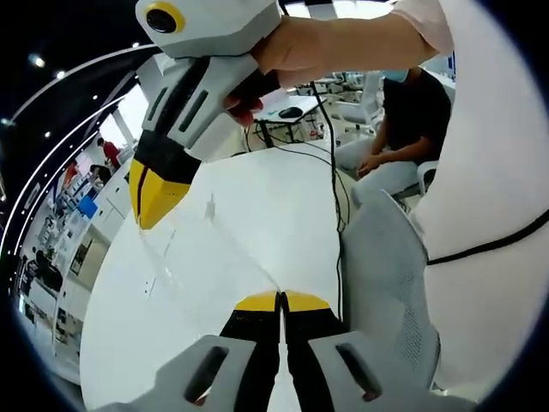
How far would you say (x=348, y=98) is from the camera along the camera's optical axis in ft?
9.879

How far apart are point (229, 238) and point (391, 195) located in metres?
0.761

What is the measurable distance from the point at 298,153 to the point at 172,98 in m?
0.682

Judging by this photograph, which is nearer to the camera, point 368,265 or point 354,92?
point 368,265

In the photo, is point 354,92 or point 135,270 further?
point 354,92

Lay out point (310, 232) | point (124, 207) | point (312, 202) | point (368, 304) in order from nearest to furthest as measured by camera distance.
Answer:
point (368, 304) → point (310, 232) → point (312, 202) → point (124, 207)

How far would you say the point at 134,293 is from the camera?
446mm

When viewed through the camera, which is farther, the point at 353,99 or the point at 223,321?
the point at 353,99

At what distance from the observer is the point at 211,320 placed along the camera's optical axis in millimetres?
349

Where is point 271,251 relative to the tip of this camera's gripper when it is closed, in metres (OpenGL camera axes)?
(-0.016, -0.063, -0.324)

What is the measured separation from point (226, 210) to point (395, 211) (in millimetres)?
509

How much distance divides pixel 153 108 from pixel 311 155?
2.143ft

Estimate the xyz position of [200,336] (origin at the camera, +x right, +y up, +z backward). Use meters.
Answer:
(-0.189, -0.314, -0.321)

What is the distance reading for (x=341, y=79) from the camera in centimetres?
287.7

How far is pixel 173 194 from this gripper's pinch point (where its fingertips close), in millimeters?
88

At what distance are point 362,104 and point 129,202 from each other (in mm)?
3179

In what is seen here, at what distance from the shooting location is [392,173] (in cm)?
74.8

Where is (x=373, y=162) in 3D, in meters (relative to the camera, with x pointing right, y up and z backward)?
(0.505, 0.231, -0.854)

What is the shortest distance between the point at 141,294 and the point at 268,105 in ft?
3.287

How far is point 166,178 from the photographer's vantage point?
8.5cm

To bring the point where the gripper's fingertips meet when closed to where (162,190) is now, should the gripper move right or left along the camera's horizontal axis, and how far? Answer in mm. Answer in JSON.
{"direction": "left", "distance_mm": 64}

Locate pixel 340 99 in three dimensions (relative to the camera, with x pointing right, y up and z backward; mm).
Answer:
(1257, 2141, -3063)

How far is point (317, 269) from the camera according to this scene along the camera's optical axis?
1.251ft

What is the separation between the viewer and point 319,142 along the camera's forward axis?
2.441 ft

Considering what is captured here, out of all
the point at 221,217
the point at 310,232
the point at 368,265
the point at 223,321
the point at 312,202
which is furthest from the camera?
the point at 221,217

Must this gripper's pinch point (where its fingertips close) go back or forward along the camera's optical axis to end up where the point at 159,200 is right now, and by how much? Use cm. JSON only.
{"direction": "back", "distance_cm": 3.1}

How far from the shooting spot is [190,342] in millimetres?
312
